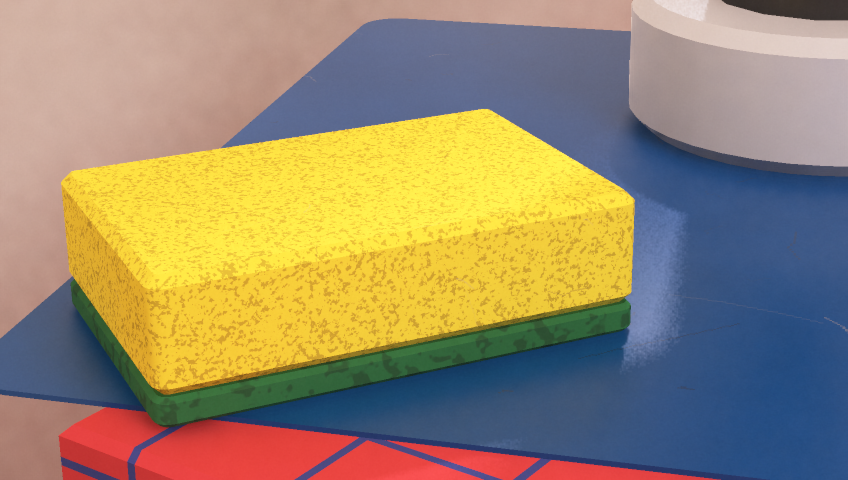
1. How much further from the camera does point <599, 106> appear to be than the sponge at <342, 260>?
Close to 172 mm.
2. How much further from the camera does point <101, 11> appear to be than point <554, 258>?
Close to 290 mm.
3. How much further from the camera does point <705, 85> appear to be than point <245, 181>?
Close to 88 mm.
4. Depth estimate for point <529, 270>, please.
I'd say 327 mm.
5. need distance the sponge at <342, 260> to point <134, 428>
I'd say 48 mm.
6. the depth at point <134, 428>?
The depth is 309 mm.
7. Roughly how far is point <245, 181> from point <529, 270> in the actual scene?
Straight line: 59 mm.
